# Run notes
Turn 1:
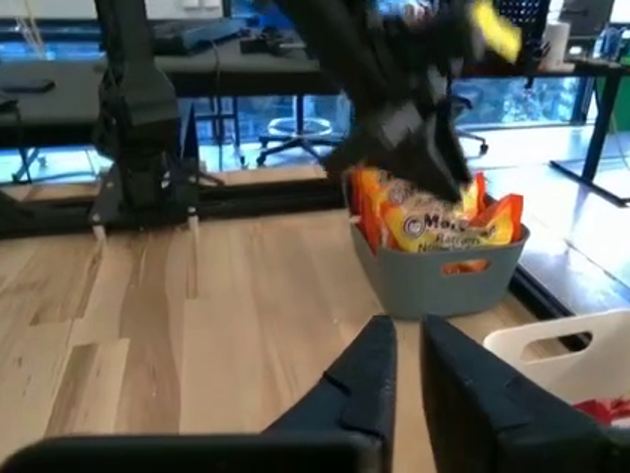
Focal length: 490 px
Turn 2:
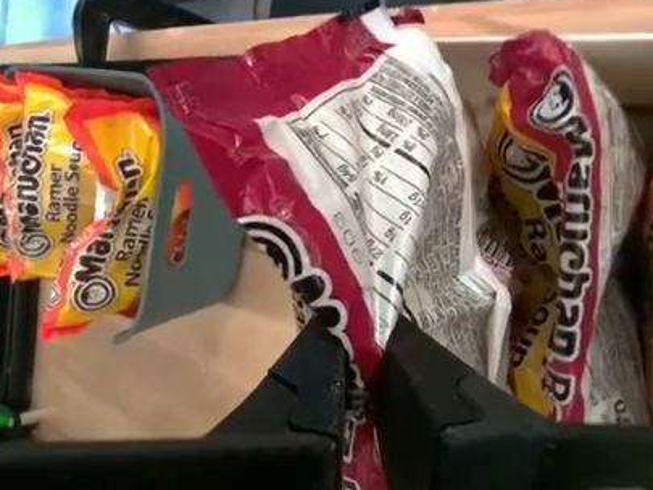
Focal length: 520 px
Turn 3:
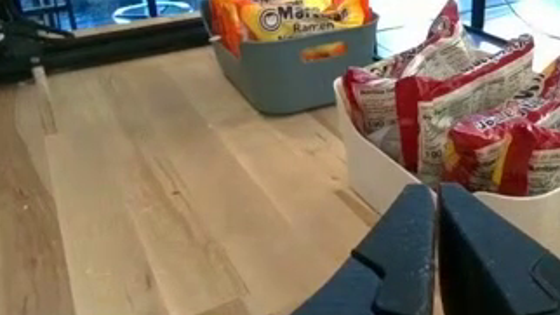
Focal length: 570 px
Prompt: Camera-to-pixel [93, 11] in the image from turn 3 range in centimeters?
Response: 357.4

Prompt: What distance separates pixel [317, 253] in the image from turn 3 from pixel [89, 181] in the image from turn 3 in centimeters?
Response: 20.9

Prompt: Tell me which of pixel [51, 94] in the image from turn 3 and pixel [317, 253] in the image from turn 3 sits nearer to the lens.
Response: pixel [317, 253] in the image from turn 3

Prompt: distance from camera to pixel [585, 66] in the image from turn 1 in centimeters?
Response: 235.2

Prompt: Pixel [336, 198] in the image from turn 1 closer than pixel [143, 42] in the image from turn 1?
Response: no

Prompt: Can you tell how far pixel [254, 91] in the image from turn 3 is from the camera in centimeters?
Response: 54.4

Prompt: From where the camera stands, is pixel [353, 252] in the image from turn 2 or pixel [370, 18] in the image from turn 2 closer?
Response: pixel [353, 252] in the image from turn 2

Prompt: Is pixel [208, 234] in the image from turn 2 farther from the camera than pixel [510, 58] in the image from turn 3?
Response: no

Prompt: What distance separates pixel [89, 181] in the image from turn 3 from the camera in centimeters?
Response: 47.9

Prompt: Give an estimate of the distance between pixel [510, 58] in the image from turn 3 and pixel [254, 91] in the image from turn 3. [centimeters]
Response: 25.8

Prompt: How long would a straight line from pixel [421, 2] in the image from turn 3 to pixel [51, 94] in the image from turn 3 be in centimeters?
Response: 345.8

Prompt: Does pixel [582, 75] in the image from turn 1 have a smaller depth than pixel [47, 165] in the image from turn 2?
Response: no

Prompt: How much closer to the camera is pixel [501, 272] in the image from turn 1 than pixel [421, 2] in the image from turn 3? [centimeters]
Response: 330.5

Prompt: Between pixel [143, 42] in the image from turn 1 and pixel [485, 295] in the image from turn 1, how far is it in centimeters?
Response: 43.8

